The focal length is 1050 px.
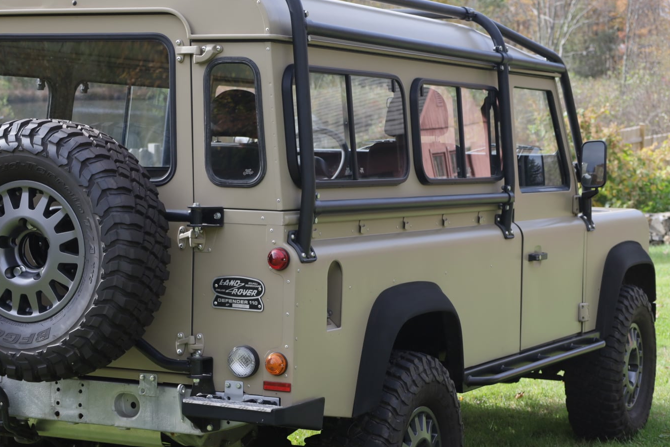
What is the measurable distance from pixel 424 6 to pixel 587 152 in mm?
1880

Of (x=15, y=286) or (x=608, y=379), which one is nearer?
(x=15, y=286)

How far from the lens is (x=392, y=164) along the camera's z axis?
492 cm

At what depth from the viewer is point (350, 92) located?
15.3 feet

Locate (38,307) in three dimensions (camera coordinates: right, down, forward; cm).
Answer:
(-112, 32, 396)

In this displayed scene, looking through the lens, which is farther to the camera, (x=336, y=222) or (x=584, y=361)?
(x=584, y=361)

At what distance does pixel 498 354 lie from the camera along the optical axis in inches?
222

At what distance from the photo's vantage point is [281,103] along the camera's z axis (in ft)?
13.5

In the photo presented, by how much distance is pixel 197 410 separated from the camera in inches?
155

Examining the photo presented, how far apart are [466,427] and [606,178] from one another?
6.48 ft

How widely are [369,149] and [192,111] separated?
0.92m

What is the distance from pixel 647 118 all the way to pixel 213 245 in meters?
23.7

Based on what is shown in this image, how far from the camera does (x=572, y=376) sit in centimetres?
675

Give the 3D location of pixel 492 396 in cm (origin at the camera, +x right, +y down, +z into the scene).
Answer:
(122, 134, 817)

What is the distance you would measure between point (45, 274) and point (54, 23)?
116 centimetres

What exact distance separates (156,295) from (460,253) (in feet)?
5.98

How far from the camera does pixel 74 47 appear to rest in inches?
176

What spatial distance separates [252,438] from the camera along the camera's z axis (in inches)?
172

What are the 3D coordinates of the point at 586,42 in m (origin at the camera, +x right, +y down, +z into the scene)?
(10.78, -7.75, 45.26)

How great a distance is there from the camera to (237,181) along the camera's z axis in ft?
13.6

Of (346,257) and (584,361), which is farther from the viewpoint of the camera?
(584,361)
